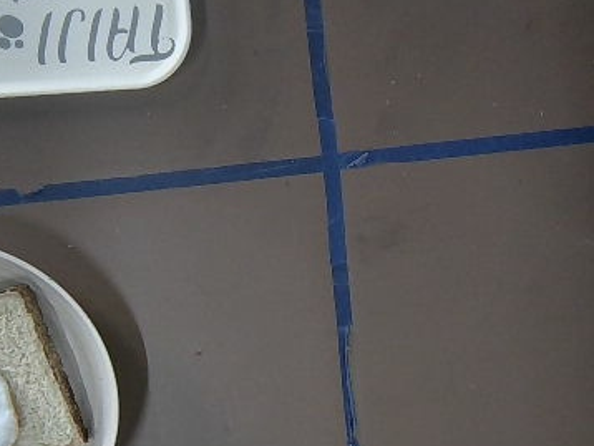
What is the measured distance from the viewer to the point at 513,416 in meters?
0.48

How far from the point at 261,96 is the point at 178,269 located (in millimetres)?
116

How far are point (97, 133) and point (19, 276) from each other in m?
0.10

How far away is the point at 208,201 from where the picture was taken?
472mm

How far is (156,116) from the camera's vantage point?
468mm

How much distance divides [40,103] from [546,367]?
1.146ft

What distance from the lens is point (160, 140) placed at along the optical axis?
46.9 cm

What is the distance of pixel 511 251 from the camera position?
1.551ft

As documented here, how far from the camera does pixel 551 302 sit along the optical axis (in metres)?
0.48

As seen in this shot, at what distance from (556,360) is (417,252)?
113 mm

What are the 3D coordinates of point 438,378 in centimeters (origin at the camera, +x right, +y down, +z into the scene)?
(9.0, 9.9, 48.0)

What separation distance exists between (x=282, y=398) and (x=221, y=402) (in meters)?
0.04

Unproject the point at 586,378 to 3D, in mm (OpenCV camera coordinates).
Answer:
(183, 99, 480)

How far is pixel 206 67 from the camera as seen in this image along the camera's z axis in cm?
46.5

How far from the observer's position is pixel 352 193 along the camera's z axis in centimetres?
47.1

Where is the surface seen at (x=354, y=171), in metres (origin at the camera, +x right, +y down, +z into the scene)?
(0.035, -0.031, 0.469)

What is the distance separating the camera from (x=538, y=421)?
48.3 cm

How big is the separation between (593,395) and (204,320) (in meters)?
0.25
